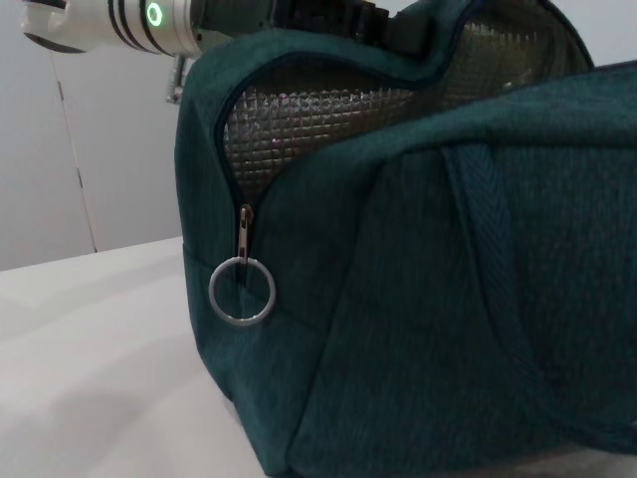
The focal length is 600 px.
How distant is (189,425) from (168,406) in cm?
3.0

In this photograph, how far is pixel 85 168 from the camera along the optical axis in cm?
133.7

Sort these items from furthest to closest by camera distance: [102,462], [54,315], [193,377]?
[54,315], [193,377], [102,462]

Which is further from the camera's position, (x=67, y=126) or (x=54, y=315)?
(x=67, y=126)

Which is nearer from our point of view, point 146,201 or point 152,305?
point 152,305

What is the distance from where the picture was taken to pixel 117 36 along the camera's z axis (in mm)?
394

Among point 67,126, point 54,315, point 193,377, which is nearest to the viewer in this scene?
point 193,377

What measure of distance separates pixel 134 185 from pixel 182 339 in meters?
0.973

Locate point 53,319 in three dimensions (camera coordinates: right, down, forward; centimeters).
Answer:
(-24.4, 6.9, 54.5)

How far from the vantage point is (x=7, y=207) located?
1.310m

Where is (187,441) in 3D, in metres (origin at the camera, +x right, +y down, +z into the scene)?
(-0.081, 0.118, 0.359)

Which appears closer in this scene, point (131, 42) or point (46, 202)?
point (131, 42)

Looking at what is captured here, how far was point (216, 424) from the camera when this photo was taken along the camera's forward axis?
0.374 m

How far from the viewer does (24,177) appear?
1305mm

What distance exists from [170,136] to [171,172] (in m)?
0.083

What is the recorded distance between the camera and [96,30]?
397 mm

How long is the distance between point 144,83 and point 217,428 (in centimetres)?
112.7

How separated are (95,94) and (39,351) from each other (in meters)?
0.955

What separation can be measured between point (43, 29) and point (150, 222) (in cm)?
103.7

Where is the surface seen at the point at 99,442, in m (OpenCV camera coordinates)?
(-0.135, 0.120, 0.362)

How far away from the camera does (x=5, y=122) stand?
1.262 meters

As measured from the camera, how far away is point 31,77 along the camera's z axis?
1.254 m

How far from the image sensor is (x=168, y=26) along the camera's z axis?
0.370 meters
